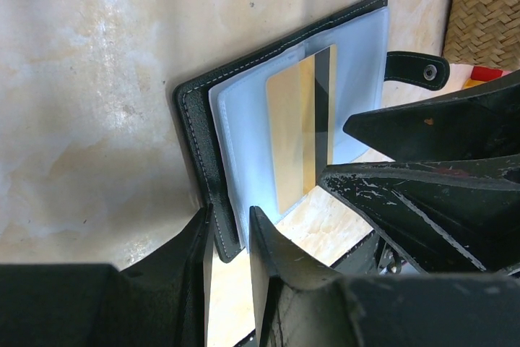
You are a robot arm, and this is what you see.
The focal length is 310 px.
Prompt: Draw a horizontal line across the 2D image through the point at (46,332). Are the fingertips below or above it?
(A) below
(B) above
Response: (B) above

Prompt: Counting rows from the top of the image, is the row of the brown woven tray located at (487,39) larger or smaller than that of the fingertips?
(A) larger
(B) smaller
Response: (B) smaller

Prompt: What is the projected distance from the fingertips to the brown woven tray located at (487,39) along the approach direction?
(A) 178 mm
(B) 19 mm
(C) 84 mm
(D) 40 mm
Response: (A) 178 mm

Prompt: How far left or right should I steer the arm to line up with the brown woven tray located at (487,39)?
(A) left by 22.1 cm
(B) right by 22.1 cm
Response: (B) right by 22.1 cm

